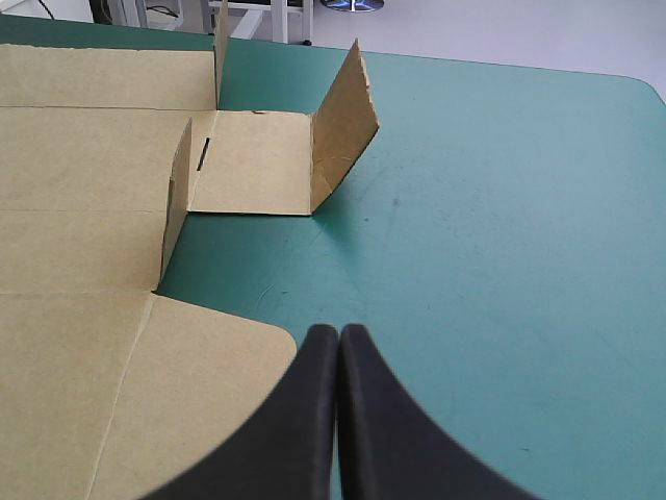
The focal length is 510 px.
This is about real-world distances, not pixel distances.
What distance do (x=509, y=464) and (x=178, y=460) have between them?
0.172 metres

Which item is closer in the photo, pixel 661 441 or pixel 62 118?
pixel 661 441

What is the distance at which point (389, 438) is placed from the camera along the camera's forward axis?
0.244 feet

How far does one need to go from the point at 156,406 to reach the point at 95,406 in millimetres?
33

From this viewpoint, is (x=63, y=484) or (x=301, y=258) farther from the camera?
(x=301, y=258)

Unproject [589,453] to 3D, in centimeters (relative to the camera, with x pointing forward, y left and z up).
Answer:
(28.2, -14.0, -12.4)

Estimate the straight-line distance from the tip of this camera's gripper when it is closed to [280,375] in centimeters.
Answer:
19.4

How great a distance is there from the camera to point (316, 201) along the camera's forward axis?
1.442 feet

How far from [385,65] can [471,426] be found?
512 millimetres

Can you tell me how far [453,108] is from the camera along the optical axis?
59.6cm

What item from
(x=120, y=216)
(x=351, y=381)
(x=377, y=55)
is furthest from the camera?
(x=377, y=55)

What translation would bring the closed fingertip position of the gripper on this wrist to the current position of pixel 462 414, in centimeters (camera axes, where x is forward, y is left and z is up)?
(17.3, -7.3, -7.5)

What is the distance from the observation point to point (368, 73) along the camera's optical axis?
0.661 metres

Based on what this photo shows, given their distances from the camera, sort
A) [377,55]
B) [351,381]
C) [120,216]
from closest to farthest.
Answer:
[351,381], [120,216], [377,55]

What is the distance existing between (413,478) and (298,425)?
0.020m

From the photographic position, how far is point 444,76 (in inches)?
26.36

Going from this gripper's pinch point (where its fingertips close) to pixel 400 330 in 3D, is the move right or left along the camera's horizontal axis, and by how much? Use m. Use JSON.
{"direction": "right", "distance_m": 0.044}

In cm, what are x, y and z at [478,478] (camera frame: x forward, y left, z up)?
(6.4, -1.8, -3.1)

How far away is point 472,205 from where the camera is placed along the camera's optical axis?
0.454m

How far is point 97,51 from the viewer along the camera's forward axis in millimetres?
599

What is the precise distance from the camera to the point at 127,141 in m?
0.501

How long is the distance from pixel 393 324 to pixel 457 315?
0.046 m

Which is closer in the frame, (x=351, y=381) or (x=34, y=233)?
(x=351, y=381)

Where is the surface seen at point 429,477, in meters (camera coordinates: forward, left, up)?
(0.064, -0.012, -0.031)

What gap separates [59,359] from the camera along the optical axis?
30.6 centimetres

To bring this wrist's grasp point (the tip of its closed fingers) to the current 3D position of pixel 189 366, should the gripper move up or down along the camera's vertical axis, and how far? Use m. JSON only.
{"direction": "down", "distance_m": 0.051}

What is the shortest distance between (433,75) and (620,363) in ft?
1.450
